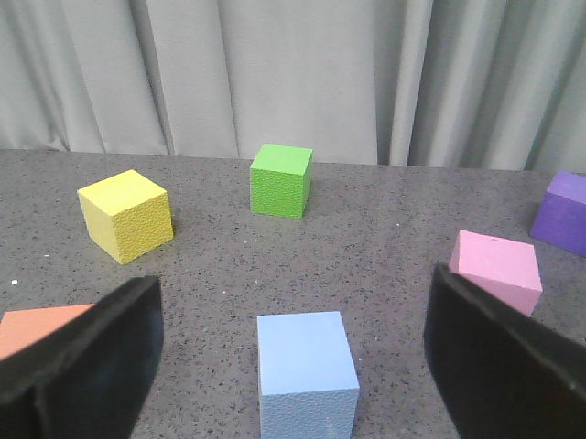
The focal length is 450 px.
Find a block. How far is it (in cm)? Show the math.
Location: (308, 381)
Opposite edges: (259, 377), (356, 374)
Size in the image = sqrt((356 - 259)^2 + (377 - 374)^2) = 97 px
True size: about 5.9 cm
Distance from the camera = focal length * true size / size in the image = 450 * 5.9 / 97 = 27.4 cm
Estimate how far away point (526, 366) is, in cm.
7.3
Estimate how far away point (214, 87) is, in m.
0.568
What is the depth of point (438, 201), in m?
0.557
